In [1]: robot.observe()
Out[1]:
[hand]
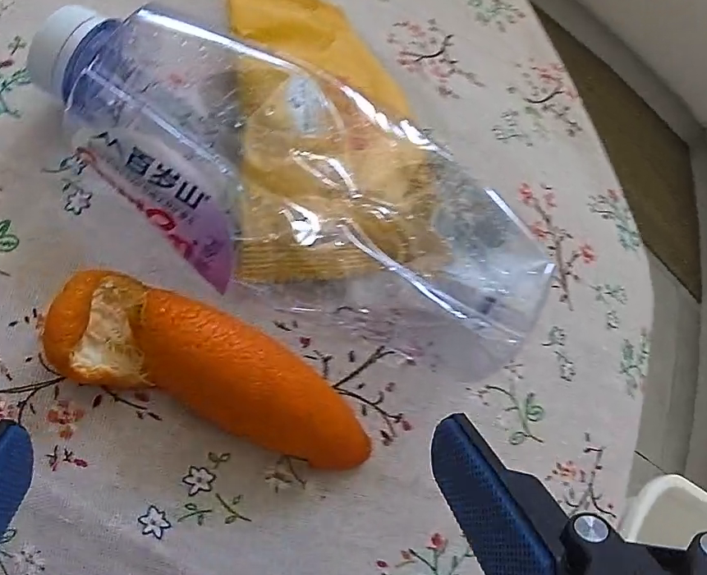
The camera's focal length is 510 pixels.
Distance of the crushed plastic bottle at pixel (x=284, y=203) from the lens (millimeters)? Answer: 149
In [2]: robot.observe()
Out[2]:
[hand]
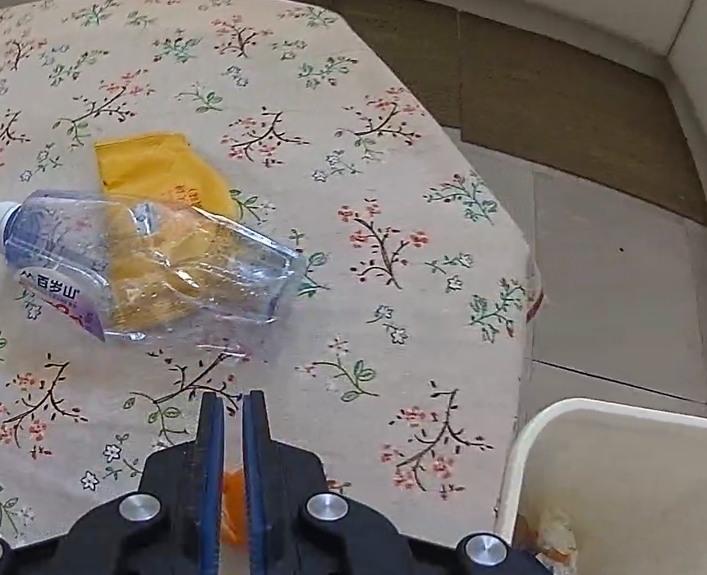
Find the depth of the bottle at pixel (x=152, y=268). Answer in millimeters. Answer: 240
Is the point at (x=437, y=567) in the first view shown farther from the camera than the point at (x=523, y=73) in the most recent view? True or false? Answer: false
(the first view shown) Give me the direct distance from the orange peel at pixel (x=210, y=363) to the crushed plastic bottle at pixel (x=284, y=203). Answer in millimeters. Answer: 53
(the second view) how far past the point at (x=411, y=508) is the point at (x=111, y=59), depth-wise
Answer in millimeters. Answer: 122
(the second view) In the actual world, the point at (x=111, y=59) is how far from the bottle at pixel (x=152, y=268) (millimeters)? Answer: 223
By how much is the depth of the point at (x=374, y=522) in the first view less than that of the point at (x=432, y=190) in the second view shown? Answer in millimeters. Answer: 172
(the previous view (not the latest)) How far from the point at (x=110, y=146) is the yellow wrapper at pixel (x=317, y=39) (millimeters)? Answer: 112
